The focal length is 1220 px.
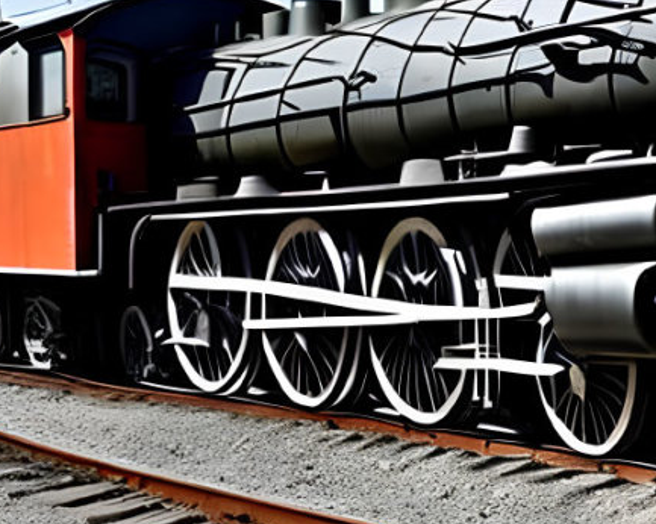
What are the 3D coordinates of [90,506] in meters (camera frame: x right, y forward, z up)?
(-1.21, 6.16, -1.24)

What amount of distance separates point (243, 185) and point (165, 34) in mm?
2289

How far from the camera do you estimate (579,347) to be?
668cm

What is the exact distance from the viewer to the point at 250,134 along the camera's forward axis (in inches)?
366

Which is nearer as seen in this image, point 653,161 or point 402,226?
point 653,161

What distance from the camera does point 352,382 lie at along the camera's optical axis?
853cm

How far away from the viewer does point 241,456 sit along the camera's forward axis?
7.52 m

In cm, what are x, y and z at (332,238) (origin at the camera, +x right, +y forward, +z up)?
(3, 857, 17)

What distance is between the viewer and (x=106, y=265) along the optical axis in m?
9.96

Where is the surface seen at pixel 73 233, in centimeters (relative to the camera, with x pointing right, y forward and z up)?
(-209, 992, 23)

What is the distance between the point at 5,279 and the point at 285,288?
145 inches

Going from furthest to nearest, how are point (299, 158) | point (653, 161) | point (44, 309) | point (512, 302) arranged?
point (44, 309) → point (299, 158) → point (512, 302) → point (653, 161)

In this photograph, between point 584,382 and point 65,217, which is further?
point 65,217

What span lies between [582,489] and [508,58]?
271 cm

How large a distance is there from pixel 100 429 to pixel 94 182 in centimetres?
251

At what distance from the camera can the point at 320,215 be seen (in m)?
8.53

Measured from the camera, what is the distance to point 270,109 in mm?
9100

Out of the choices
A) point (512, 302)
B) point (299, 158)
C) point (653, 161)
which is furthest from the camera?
point (299, 158)

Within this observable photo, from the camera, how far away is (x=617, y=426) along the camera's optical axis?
6.86 meters

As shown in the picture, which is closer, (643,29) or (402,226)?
(643,29)

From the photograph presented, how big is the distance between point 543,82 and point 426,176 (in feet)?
3.31

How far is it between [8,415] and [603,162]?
481cm

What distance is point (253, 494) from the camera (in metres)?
6.13
